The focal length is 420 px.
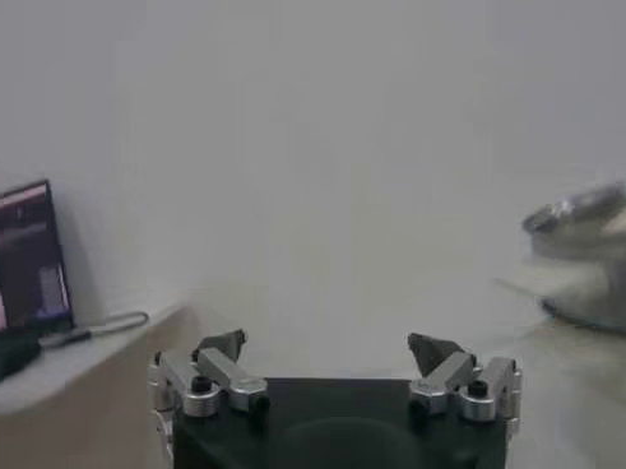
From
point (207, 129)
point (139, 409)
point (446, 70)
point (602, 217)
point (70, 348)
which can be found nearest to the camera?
point (602, 217)

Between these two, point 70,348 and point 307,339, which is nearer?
point 70,348

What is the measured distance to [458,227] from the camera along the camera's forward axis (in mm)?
638

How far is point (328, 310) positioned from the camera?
0.681 m

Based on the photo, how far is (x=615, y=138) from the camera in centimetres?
59.8

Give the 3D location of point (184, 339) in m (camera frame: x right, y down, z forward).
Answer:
(-0.222, 0.181, 0.721)

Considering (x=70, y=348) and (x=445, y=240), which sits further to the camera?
(x=445, y=240)

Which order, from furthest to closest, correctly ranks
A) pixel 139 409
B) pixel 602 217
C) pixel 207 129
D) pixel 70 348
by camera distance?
pixel 139 409 → pixel 207 129 → pixel 70 348 → pixel 602 217

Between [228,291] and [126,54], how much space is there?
424 mm

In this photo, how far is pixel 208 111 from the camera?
26.48 inches

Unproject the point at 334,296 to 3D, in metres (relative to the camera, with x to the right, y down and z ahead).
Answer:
(0.035, 0.099, 0.677)

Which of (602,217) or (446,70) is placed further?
(446,70)

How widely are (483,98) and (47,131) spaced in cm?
71.7

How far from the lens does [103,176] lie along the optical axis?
0.711 meters

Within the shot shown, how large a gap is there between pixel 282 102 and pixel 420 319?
1.323 ft

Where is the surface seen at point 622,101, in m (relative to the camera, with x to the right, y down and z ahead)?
(0.440, -0.189, 0.591)

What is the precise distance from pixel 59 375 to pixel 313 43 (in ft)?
1.798

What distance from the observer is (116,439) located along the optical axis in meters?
0.763

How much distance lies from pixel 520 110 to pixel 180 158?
1.735 feet

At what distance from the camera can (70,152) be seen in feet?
2.346

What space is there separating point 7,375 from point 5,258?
0.345 m

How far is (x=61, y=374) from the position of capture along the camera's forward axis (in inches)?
16.52

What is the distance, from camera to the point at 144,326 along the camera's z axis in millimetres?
543
